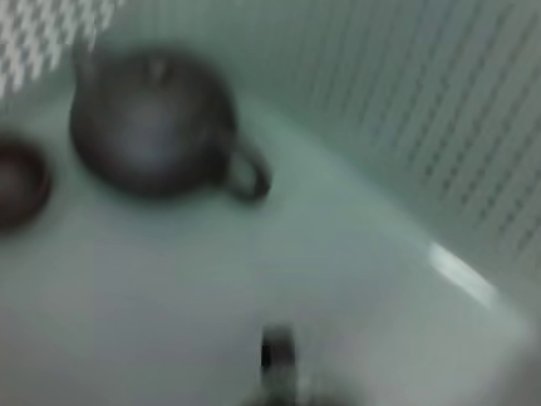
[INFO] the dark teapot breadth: 8 cm
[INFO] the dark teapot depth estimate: 35 cm
